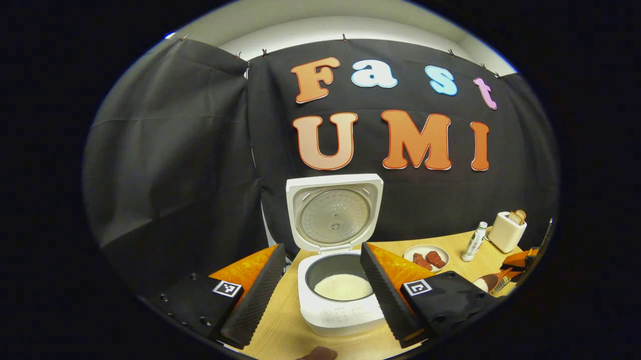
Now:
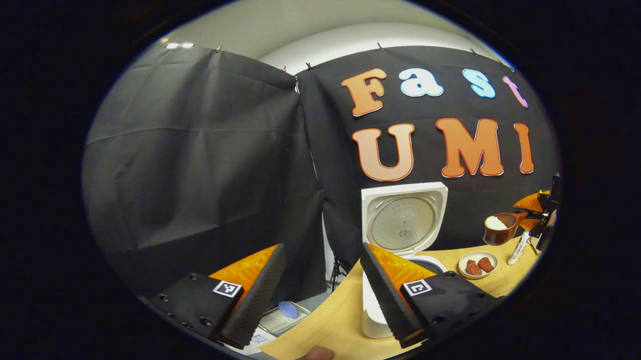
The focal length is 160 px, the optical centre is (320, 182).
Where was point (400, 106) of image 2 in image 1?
[347, 95]
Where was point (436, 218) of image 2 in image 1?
[372, 211]
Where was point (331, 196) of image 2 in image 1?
[269, 185]
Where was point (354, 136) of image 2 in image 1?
[295, 123]
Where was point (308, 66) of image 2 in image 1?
[264, 52]
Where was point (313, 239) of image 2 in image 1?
[252, 230]
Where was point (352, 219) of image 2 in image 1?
hidden
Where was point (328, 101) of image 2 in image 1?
[274, 88]
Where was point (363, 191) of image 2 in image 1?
[289, 181]
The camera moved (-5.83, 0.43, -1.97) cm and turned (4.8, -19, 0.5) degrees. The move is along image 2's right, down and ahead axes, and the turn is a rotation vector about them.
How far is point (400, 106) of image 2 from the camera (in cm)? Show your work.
Match in image 1: (347, 95)
Lens distortion: too large to triangulate
Depth ≈ 63.1 cm
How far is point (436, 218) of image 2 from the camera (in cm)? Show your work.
Match in image 1: (372, 211)
Lens distortion: too large to triangulate
Depth ≈ 33.5 cm
